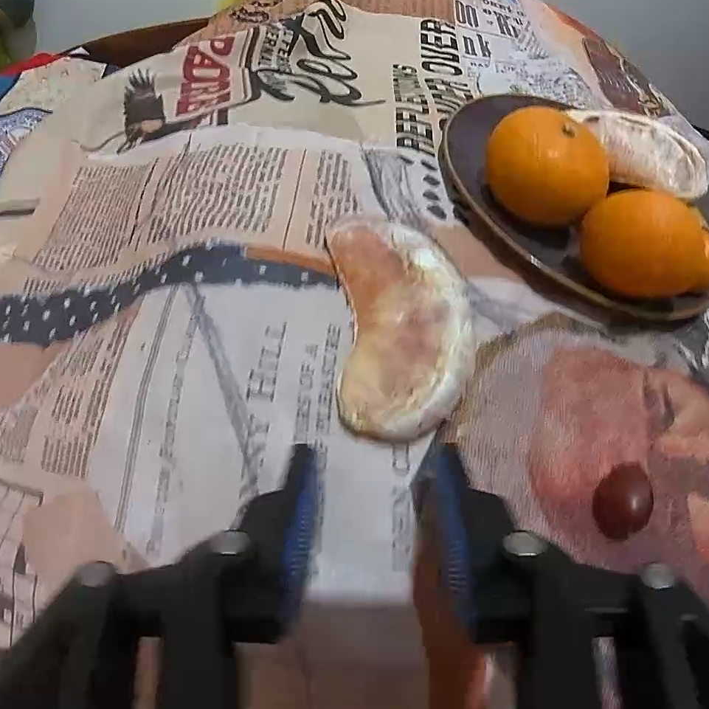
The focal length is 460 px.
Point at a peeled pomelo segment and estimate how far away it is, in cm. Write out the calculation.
Location: (404, 334)
Endpoints: (353, 331), (472, 322)
Apparent size = √((472 - 353)² + (331 - 322)²) = 119 px
Real size ≈ 4.4 cm
Distance from the camera = focal length × real size / apparent size = 460 × 4.4 / 119 = 17.0 cm
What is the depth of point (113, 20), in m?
0.973
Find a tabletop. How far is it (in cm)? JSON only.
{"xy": [120, 324], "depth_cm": 15.7}
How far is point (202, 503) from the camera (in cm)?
12.7
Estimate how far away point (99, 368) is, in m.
0.146
